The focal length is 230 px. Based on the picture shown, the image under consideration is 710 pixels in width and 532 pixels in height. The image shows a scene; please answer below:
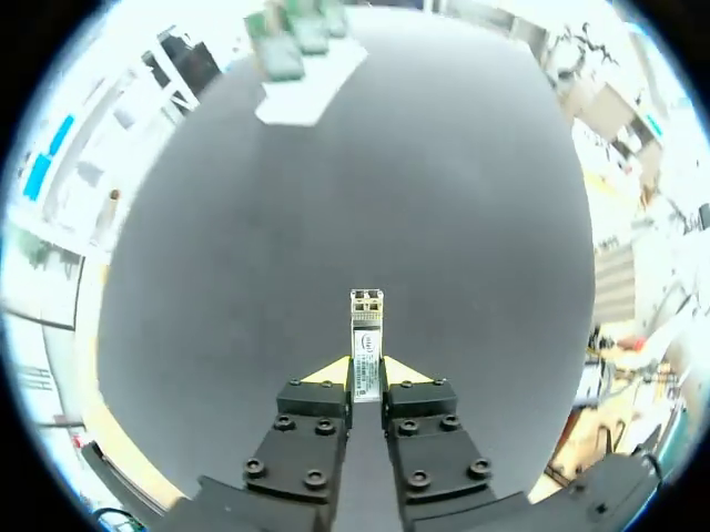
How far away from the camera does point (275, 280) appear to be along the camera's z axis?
0.186 m

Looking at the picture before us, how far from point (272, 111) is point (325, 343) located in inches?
11.41

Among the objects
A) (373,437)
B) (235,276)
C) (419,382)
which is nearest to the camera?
(419,382)

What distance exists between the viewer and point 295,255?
0.190 m

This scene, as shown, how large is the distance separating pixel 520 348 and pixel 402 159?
0.683 ft

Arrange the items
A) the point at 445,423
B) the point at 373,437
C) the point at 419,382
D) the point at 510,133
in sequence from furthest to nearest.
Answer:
1. the point at 510,133
2. the point at 373,437
3. the point at 419,382
4. the point at 445,423

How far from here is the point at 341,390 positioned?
0.079 meters

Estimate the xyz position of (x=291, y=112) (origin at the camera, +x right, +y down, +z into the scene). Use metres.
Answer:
(-0.094, -0.199, 0.233)

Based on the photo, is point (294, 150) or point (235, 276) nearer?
point (235, 276)

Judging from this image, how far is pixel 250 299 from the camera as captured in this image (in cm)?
18.3

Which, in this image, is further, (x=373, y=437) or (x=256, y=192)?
(x=256, y=192)

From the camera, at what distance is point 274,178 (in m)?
0.211

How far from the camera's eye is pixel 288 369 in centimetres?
16.8

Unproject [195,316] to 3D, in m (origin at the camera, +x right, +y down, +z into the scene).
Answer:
(-0.166, 0.044, 0.180)

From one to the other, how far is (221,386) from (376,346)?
0.542 ft

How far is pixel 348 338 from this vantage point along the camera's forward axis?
173 mm

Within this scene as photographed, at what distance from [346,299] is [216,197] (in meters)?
0.184

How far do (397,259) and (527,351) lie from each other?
14.4 centimetres

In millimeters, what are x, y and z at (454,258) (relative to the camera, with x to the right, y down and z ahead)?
(73, -10, 184)

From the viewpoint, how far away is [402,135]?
21.6 cm

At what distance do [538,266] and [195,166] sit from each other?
417 mm

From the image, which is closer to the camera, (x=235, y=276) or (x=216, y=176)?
(x=235, y=276)

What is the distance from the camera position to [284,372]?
167 millimetres
